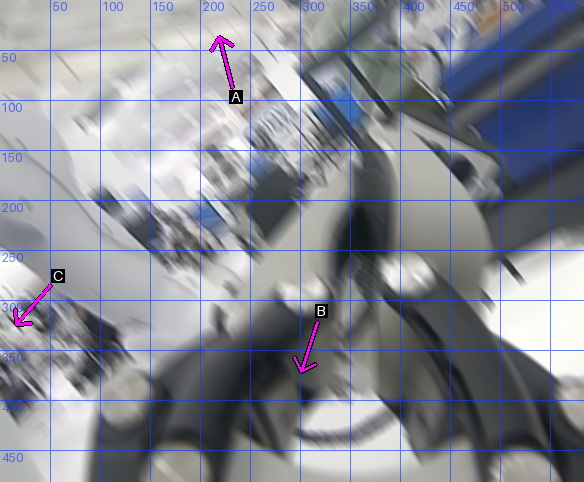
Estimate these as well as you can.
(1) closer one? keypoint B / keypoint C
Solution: Keypoint B.
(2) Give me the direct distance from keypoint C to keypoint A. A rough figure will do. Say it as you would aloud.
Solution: Three hundred ninety-five centimetres.
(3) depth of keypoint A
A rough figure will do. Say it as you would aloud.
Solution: Five hundred ninety-five centimetres.
